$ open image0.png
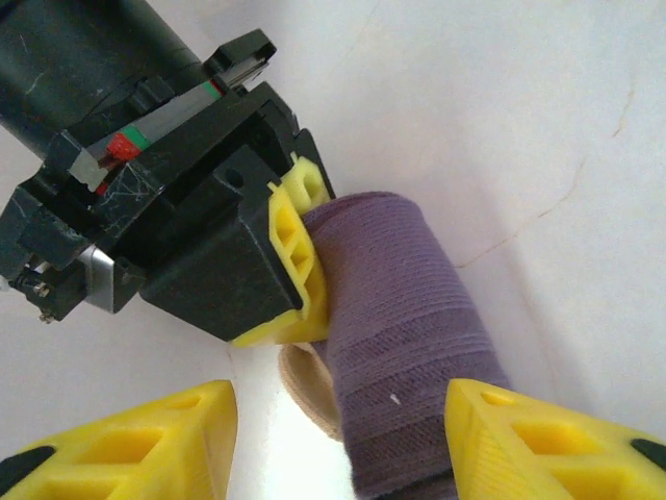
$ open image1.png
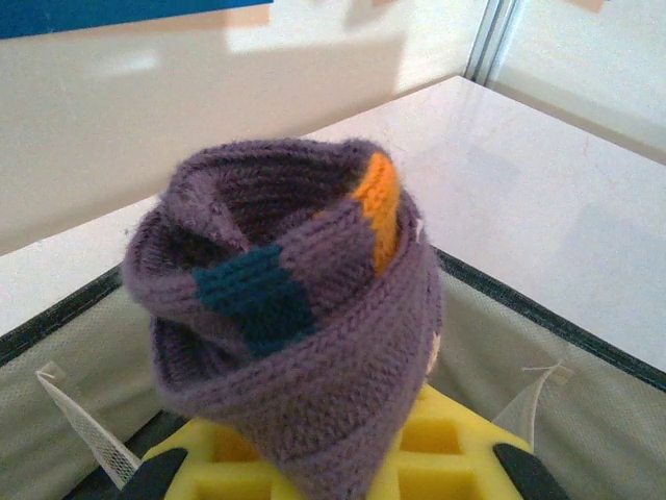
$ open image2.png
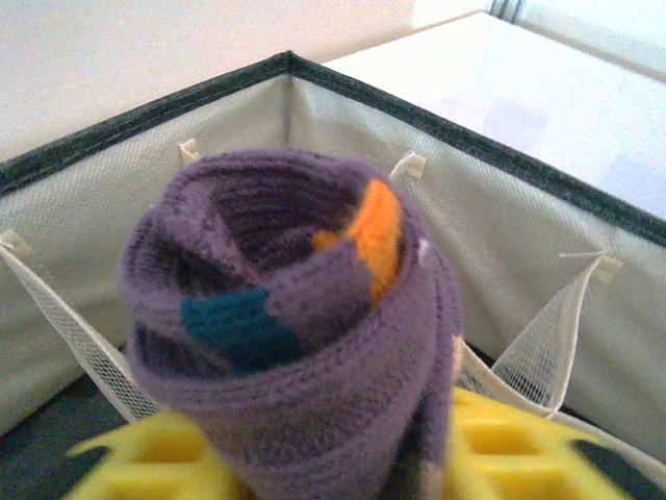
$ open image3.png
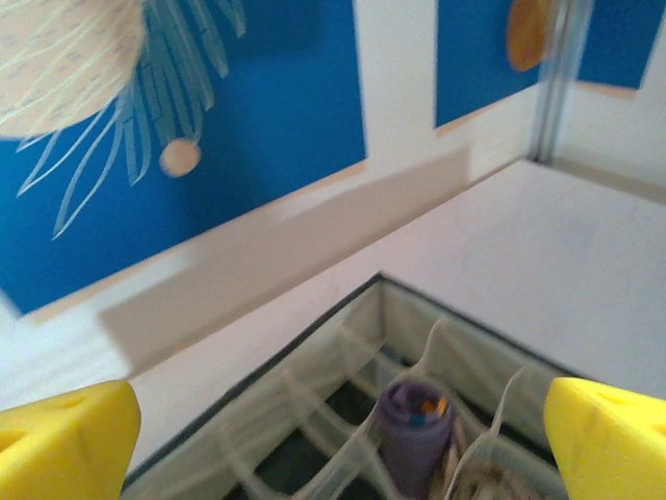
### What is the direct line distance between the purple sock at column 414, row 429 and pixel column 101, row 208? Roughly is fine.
approximately 33 cm

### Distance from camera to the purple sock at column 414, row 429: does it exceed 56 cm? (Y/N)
N

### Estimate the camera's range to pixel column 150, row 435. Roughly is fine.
approximately 40 cm

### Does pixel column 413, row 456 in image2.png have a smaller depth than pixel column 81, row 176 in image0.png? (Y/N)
Y

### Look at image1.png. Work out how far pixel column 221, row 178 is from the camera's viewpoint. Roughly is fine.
approximately 7 cm

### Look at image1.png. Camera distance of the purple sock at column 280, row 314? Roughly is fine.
approximately 5 cm

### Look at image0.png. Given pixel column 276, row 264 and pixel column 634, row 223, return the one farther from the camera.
pixel column 634, row 223

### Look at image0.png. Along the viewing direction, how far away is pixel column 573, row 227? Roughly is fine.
approximately 15 cm

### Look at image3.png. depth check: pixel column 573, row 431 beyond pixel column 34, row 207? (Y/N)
N

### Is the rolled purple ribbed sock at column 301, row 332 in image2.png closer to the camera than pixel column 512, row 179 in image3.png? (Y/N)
Y

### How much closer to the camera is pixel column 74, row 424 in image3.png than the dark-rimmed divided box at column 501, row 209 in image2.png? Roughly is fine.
8 cm

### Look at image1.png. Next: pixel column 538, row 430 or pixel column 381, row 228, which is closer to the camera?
pixel column 381, row 228

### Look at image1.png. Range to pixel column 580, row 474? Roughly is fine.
approximately 19 cm

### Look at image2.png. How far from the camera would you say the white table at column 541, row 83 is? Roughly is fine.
approximately 42 cm

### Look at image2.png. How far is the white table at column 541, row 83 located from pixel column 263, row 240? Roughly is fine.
approximately 44 cm

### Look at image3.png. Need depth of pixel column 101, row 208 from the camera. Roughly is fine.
approximately 38 cm

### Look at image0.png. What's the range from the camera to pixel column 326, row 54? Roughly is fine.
approximately 25 cm

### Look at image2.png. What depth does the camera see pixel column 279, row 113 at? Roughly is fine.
approximately 19 cm

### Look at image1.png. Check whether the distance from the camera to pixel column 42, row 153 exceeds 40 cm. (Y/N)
N

